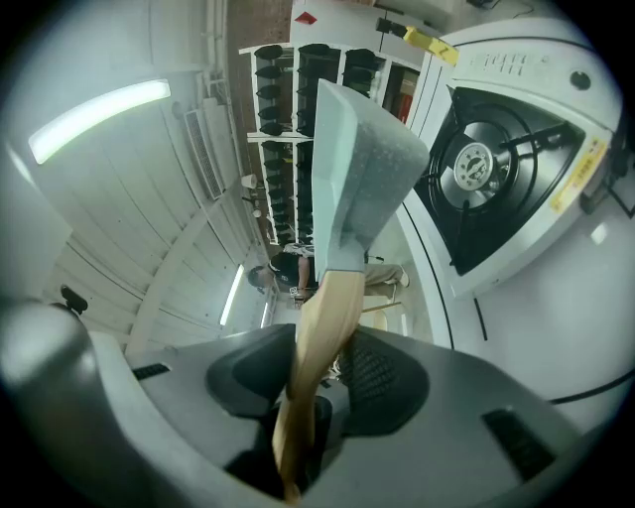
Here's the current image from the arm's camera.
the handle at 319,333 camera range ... 0.08 m.
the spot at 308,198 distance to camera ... 2.06 m.
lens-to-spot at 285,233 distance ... 2.72 m.
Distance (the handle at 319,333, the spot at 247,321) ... 4.77 m.
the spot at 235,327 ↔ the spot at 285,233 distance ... 2.69 m.
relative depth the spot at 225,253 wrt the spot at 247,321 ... -1.19 m.
